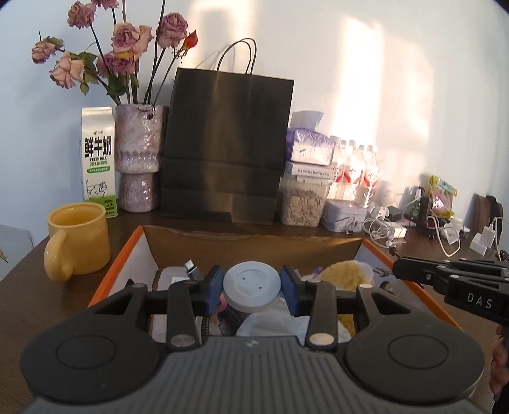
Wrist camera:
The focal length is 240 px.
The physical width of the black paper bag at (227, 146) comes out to 26.0 cm.
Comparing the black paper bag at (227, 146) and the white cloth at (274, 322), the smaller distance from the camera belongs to the white cloth.
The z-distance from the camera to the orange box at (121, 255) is 21.5 cm.
